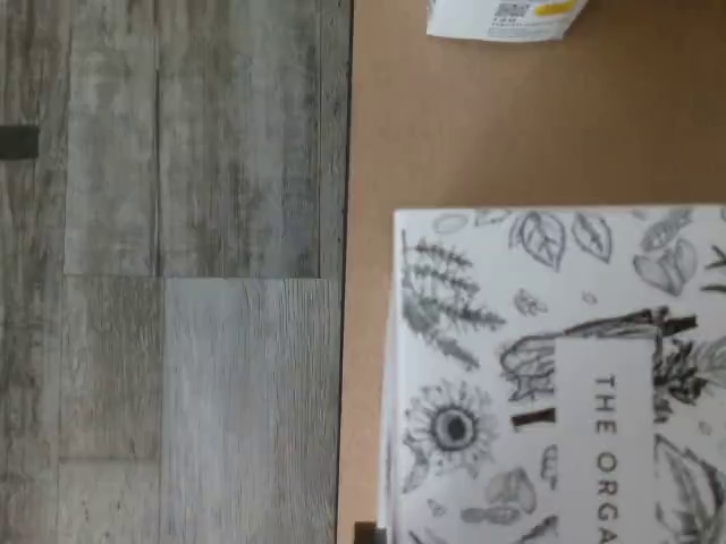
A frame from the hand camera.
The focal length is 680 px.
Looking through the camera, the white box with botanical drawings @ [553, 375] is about 10.5cm away.
